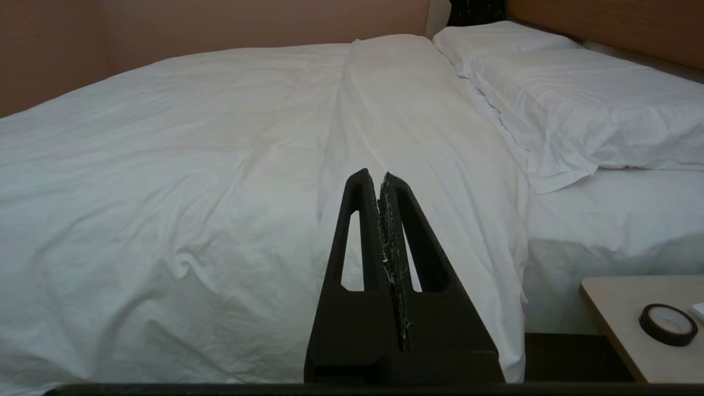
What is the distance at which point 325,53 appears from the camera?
5.743 feet

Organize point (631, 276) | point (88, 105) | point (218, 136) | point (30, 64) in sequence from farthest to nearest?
point (30, 64) → point (88, 105) → point (218, 136) → point (631, 276)

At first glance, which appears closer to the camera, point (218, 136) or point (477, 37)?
point (218, 136)

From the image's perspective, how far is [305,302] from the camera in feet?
1.97

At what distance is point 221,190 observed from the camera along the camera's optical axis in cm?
66.5

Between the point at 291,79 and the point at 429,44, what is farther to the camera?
the point at 429,44

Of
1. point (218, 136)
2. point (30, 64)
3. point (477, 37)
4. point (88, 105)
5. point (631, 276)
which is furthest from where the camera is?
point (30, 64)

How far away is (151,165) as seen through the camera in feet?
2.36

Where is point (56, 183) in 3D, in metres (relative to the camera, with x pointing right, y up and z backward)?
(-0.586, 0.028, -0.699)

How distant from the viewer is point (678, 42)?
34.31 inches

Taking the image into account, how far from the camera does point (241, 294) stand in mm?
612

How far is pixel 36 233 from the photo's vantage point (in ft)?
2.11

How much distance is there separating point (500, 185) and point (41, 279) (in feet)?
2.67

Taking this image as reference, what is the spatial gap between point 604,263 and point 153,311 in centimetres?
77.0

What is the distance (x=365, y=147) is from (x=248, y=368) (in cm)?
47.0

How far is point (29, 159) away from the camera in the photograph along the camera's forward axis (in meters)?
0.80

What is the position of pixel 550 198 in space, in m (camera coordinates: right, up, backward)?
(0.348, -0.001, -0.624)

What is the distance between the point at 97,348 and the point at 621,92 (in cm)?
113.6

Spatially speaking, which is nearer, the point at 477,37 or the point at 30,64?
the point at 477,37

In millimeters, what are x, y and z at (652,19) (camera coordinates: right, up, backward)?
(805, 478, -950)

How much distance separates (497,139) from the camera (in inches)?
26.05

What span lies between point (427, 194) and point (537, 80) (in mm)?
532

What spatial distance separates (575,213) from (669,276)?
15.9cm
